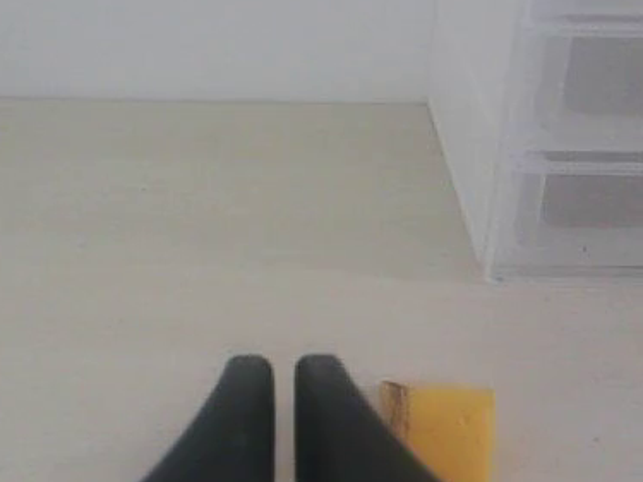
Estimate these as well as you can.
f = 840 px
sensor-to-point at x=330, y=431 distance ... 9.2 cm
direct distance the point at x=256, y=93–the point at x=604, y=57 ... 31.9 cm
the point at x=326, y=256 distance from lens ... 49.9 cm
true distance the point at x=330, y=431 to the point at x=443, y=475 ... 26.8 cm
deeper object, the point at x=604, y=57 vs the point at x=326, y=47 ... The point at x=326, y=47
